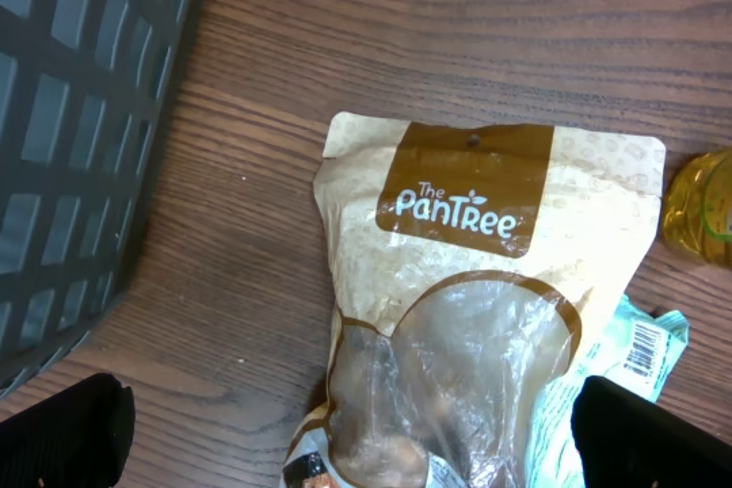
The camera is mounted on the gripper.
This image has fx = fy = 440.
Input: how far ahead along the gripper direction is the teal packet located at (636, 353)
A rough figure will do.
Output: Roughly 10 centimeters ahead of the tips.
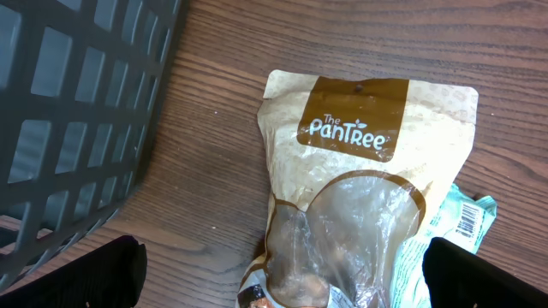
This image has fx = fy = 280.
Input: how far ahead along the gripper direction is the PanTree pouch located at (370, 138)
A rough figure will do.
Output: Roughly 11 centimeters ahead of the tips.
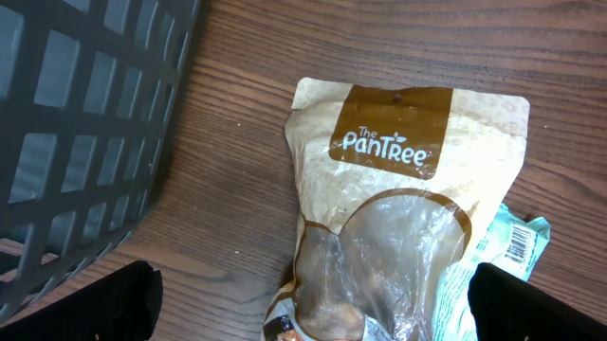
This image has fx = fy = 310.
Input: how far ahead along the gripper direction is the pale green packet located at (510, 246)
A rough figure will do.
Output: Roughly 10 centimeters ahead of the tips.
